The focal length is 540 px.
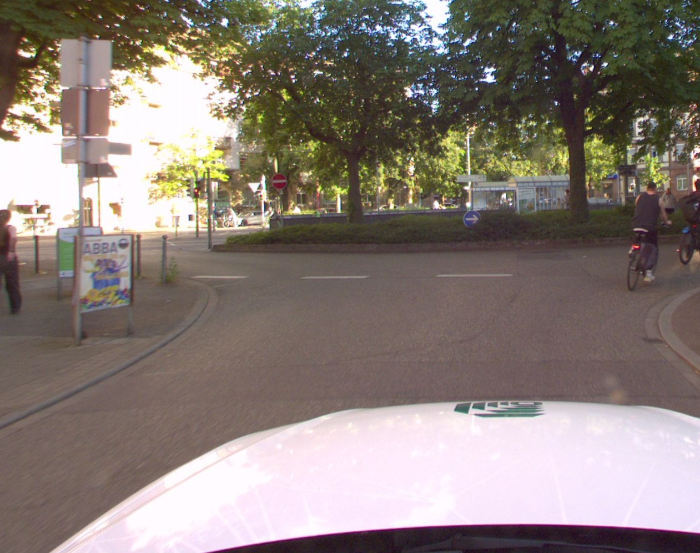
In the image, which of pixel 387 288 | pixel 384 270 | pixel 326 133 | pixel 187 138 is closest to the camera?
pixel 387 288

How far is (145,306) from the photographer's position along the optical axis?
10.1 metres

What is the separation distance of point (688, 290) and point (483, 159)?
48216mm

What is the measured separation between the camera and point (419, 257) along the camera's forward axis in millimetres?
15000

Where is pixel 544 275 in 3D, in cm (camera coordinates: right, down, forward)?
(367, 3, 977)

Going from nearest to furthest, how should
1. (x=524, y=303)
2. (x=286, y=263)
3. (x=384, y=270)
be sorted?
(x=524, y=303) < (x=384, y=270) < (x=286, y=263)

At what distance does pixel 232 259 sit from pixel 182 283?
5.73 m

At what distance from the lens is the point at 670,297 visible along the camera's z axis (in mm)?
7046

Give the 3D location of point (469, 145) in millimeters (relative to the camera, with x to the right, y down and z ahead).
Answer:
(11761, -12608, 51277)

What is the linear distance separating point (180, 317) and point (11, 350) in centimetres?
201

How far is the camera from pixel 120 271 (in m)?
7.73

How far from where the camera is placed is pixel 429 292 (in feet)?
29.1

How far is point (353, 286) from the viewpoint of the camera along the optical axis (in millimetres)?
10333

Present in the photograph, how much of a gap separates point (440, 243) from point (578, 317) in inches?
439

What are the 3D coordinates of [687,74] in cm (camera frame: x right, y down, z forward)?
(1395, -818, 1908)

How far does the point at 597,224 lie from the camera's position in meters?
16.2

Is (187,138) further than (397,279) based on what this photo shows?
Yes

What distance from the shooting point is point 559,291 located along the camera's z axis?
26.2 ft

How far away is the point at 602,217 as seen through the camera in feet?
64.4

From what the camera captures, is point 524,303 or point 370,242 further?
point 370,242

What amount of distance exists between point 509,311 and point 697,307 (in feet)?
8.04

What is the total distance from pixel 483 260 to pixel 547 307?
235 inches

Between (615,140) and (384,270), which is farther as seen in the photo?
(615,140)
